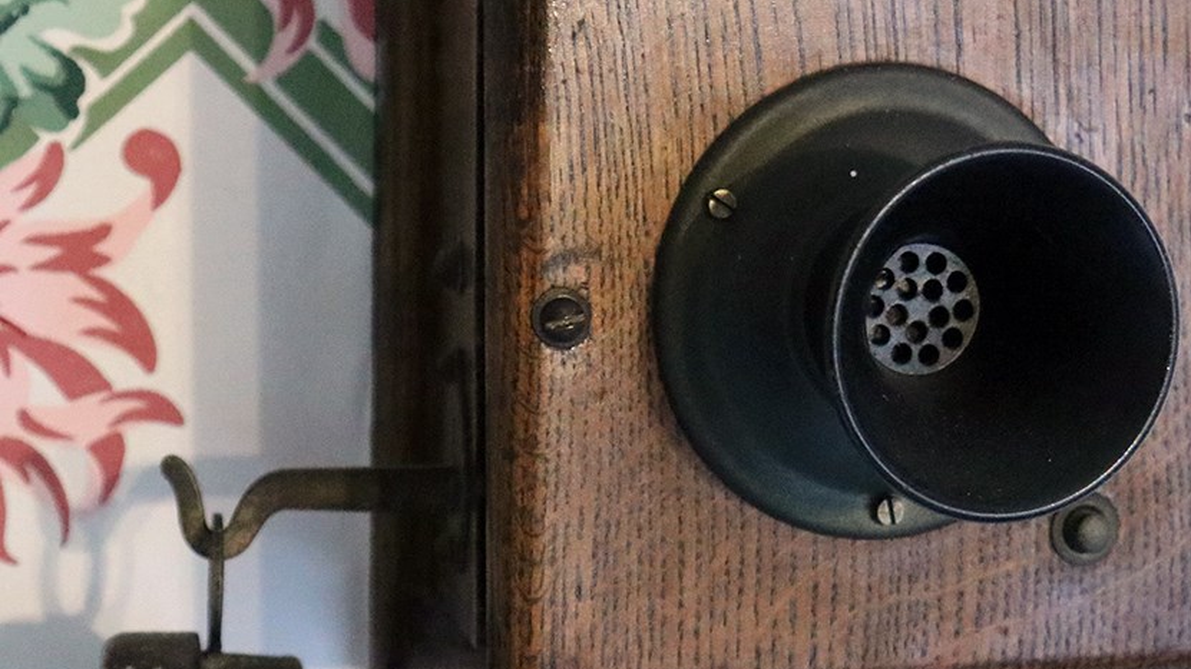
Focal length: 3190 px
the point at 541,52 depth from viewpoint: 0.58 m
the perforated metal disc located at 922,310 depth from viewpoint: 0.60 m
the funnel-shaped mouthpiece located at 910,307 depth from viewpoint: 0.60 m
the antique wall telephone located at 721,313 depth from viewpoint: 0.59 m
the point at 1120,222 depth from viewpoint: 0.58 m
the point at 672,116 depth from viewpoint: 0.59 m
